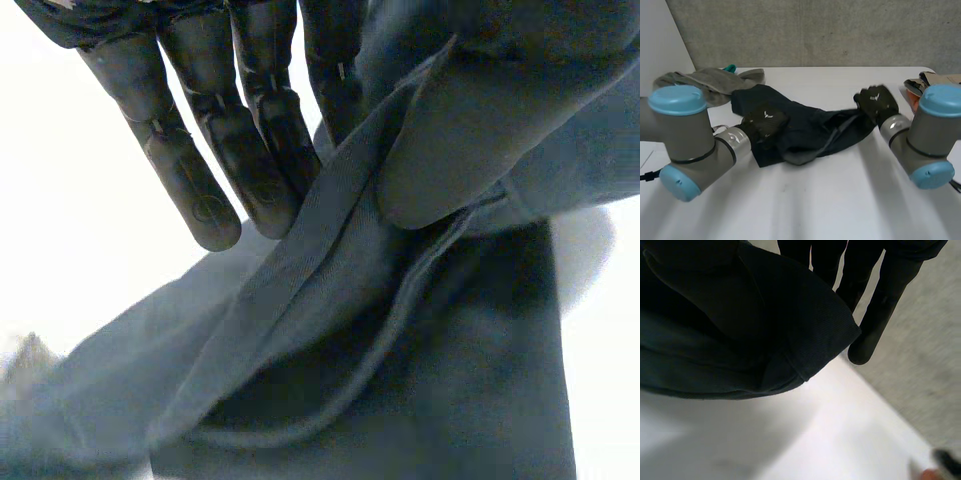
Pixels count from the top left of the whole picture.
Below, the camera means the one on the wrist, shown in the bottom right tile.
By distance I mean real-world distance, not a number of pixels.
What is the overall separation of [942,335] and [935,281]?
0.139m

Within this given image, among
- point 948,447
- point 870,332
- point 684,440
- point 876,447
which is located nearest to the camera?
point 870,332

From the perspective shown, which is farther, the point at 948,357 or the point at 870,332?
the point at 948,357

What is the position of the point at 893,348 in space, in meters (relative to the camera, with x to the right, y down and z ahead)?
(0.269, -0.029, 0.559)

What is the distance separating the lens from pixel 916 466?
377mm

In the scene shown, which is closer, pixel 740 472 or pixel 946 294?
pixel 740 472

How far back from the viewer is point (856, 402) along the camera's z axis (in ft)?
1.395

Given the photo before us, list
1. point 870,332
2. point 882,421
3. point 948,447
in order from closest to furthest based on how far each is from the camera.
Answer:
point 870,332 < point 882,421 < point 948,447

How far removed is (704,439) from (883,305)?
0.556 feet

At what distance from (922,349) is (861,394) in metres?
0.217

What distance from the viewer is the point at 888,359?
568 mm

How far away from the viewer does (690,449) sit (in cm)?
14.9

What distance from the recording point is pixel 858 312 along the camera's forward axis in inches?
23.28

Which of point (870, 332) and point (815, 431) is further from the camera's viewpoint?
point (815, 431)

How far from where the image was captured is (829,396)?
36.2cm

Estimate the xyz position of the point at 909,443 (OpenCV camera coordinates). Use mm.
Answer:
(254, 196, 449)

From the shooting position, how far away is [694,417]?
0.558 ft

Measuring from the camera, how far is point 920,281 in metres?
0.513

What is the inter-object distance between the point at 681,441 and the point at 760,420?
81 mm

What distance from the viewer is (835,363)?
21.37 inches

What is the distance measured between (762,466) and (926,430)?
0.544m

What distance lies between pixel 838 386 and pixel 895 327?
10.51 inches

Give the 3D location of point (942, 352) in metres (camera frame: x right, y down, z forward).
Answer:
(0.372, -0.015, 0.508)
